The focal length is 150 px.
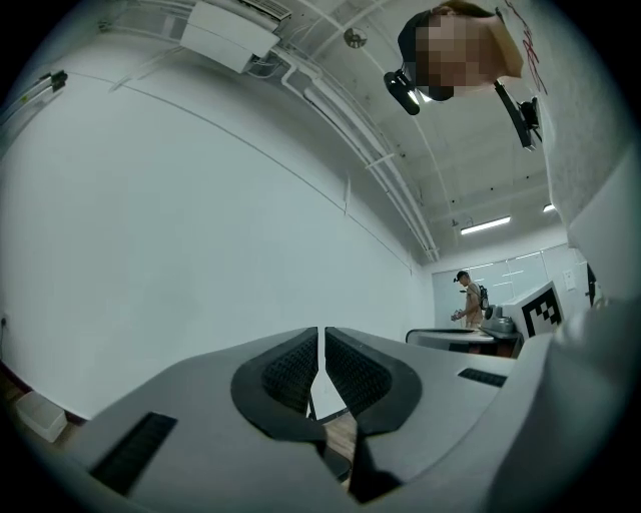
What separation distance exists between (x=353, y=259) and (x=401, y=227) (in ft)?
7.185

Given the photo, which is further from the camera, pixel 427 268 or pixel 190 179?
pixel 427 268

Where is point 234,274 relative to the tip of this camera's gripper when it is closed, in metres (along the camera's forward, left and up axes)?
(0.662, 0.477, -0.048)

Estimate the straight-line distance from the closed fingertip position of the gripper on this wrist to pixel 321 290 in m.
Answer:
1.096

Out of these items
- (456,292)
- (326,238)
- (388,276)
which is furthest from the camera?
(456,292)

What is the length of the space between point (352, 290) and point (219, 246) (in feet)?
3.901

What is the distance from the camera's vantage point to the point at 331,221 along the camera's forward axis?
1.437 metres

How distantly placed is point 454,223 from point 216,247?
3848 millimetres

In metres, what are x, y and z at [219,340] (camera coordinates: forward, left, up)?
(0.637, 0.513, -0.436)

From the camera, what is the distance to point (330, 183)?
1557 millimetres

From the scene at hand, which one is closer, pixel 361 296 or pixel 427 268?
pixel 361 296

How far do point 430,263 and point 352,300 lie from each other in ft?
12.496

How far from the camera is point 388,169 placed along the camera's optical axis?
1.671 metres

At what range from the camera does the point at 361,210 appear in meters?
1.914

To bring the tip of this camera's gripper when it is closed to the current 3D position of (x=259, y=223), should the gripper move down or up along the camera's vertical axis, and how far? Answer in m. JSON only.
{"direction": "up", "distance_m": 0.259}

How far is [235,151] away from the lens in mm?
869

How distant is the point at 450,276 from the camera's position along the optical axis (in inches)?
134.58

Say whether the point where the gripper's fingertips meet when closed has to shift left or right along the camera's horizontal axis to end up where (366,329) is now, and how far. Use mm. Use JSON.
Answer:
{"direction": "right", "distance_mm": 496}

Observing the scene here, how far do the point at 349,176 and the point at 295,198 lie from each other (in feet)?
3.467

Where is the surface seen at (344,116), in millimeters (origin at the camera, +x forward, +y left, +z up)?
(1203, -248, 1409)

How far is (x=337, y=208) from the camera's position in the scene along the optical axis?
1.544 m

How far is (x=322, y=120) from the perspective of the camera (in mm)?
1736

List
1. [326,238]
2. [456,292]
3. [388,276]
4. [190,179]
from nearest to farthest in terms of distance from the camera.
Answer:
[190,179] < [326,238] < [388,276] < [456,292]

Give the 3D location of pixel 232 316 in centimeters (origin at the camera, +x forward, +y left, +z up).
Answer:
(71.5, 46.4, -32.4)

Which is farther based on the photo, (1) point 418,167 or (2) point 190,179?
(1) point 418,167

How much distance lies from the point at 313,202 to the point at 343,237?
0.456 m

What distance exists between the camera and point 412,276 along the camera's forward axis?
3.020m
